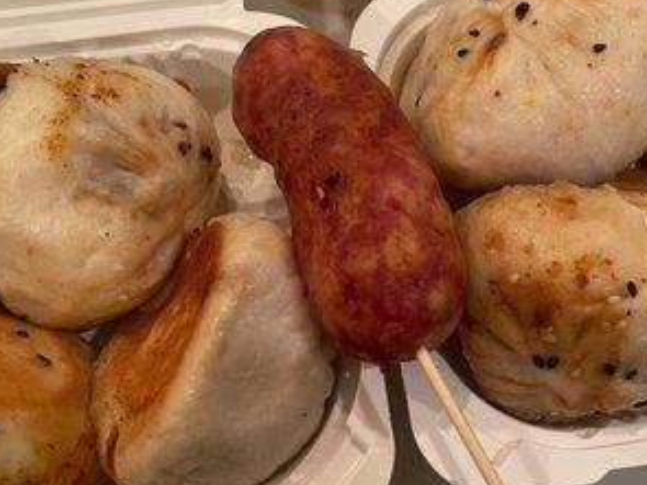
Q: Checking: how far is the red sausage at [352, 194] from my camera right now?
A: approximately 13.9 inches
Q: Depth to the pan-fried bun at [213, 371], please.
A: approximately 13.9 inches
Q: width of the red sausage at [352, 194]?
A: approximately 1.4 inches
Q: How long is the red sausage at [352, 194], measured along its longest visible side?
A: approximately 3.4 inches
